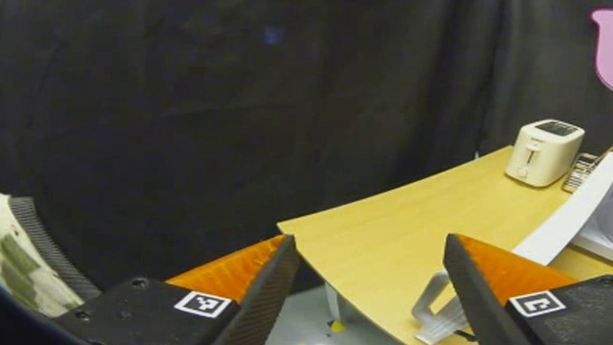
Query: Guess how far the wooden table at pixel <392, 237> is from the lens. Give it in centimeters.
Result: 48.5 centimetres
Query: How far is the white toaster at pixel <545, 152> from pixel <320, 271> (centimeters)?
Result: 52.9 centimetres
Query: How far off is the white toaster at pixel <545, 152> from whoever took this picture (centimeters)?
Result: 50.6 centimetres
